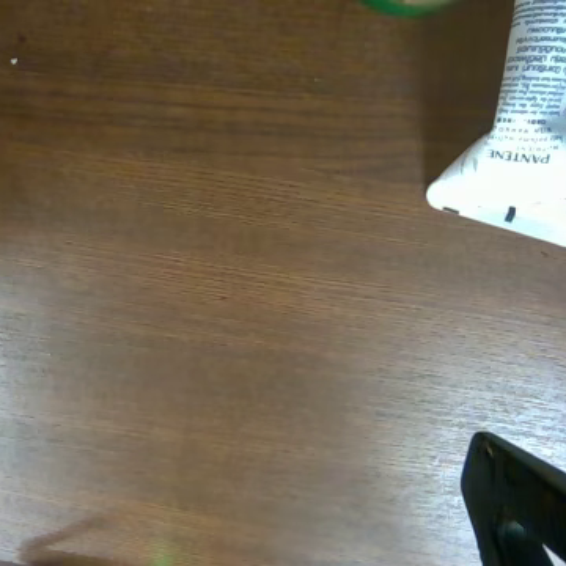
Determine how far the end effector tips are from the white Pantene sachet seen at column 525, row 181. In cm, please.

18.3 cm

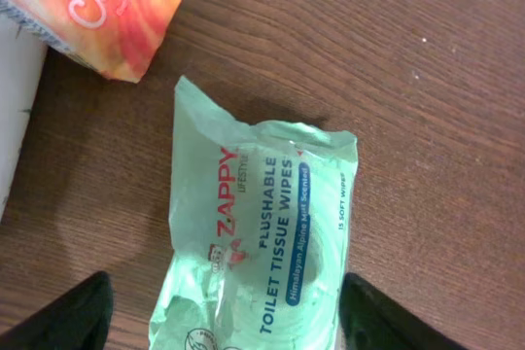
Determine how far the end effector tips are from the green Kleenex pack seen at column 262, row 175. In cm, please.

4.0 cm

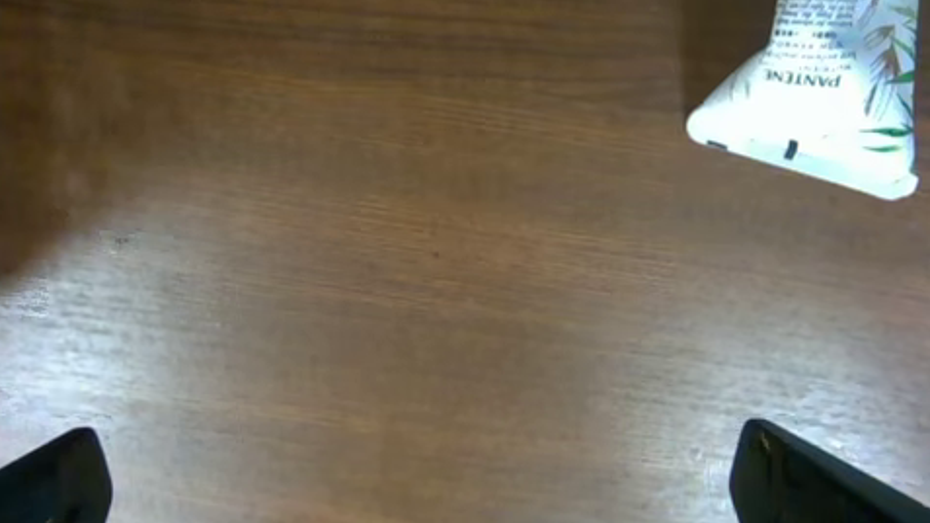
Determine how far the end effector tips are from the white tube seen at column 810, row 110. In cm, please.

18.3 cm

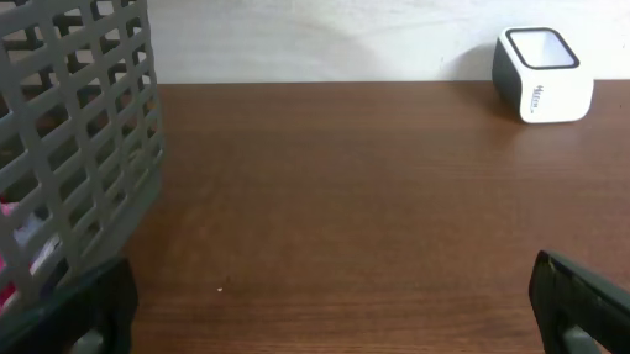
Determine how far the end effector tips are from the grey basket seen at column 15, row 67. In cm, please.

19.2 cm

